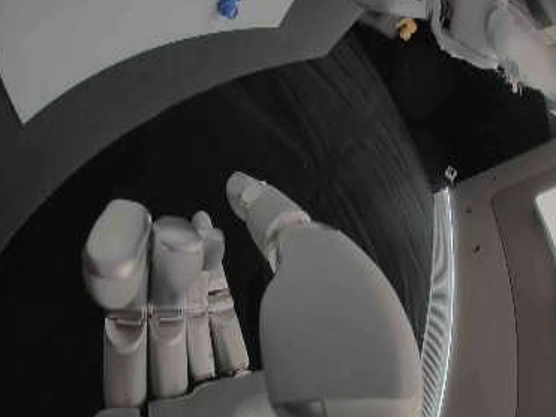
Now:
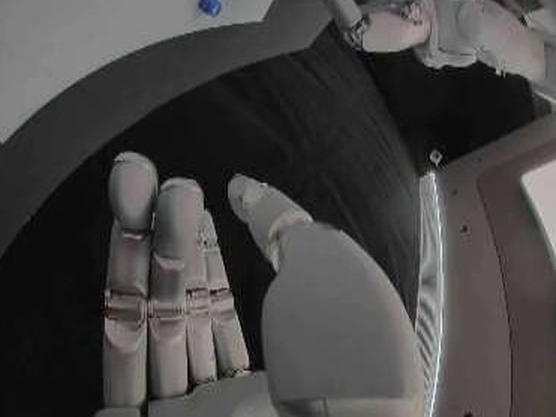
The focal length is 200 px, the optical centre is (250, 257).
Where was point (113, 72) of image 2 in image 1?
[132, 67]
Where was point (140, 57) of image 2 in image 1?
[158, 54]
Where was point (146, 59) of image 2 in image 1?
[164, 56]
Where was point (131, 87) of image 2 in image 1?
[149, 83]
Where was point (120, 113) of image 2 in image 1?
[138, 107]
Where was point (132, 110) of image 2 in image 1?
[149, 105]
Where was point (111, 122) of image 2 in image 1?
[129, 115]
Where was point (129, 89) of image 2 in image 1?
[147, 84]
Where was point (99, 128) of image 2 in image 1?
[117, 120]
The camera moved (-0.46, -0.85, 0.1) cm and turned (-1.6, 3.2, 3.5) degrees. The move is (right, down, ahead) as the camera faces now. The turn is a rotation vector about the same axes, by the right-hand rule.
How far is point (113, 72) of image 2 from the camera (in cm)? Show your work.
Match in image 1: (132, 67)
Lens distortion: too large to triangulate
Estimated depth ≈ 14.4 cm
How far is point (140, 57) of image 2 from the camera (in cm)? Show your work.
Match in image 1: (158, 54)
Lens distortion: too large to triangulate
Estimated depth ≈ 15.8 cm
